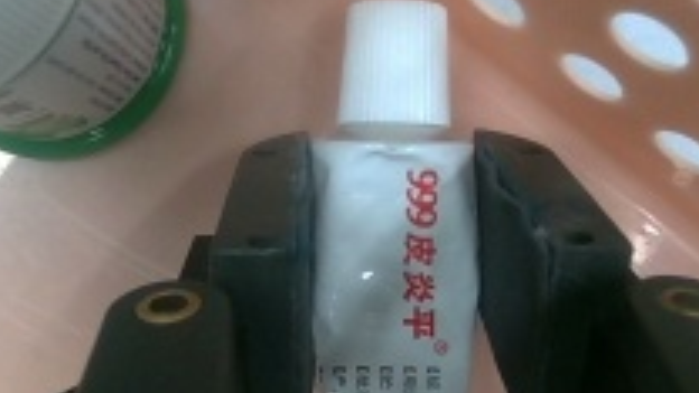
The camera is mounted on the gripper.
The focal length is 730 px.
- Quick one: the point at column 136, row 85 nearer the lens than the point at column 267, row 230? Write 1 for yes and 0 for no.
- 0
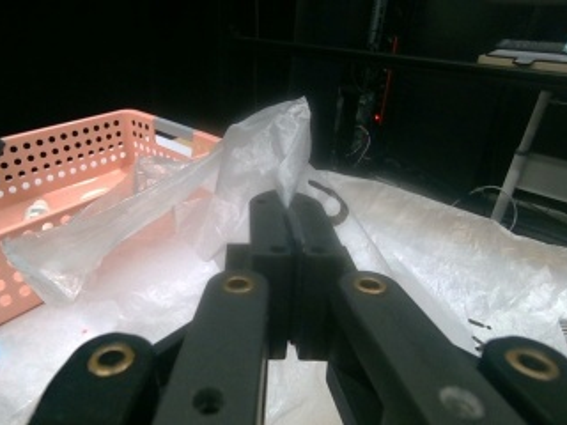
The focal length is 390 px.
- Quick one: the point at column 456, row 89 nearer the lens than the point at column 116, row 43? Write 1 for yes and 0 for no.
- 0
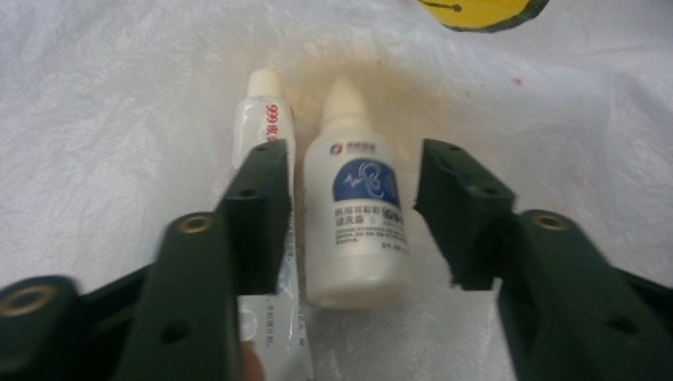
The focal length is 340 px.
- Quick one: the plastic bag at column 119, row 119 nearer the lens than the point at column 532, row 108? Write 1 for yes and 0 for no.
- 1
